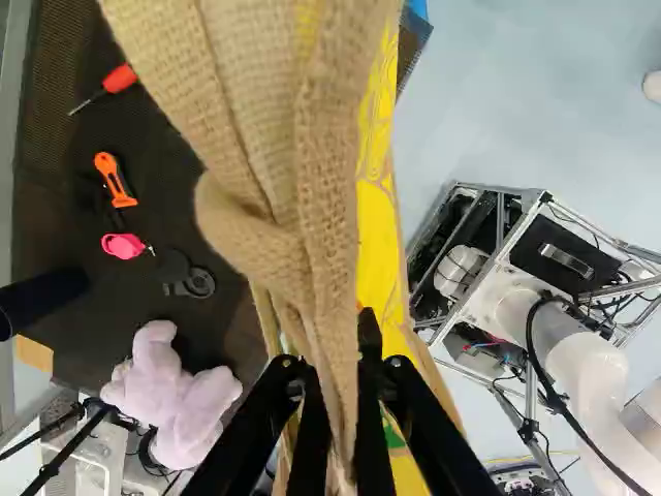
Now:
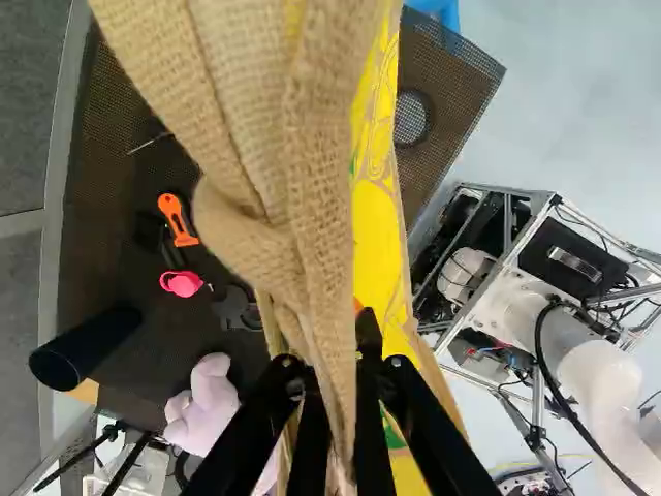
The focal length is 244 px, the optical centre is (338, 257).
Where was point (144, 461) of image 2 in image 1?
[100, 434]
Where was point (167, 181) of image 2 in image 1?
[103, 140]
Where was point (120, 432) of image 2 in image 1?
[86, 410]
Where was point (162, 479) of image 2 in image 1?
[122, 456]
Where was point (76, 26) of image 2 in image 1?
out of view
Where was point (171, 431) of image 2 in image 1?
[107, 392]
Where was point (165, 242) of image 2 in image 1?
[105, 203]
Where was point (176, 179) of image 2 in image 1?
[111, 137]
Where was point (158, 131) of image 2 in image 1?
[93, 90]
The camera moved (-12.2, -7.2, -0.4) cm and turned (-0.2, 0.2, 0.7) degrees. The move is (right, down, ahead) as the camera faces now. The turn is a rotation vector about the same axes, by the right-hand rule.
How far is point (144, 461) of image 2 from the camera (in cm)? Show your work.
Same point in image 1: (100, 434)
Lens distortion: too large to triangulate
Depth by eye: about 71.4 cm
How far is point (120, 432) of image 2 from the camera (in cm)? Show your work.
Same point in image 1: (86, 410)
Lens distortion: too large to triangulate
Depth by eye: about 84.7 cm
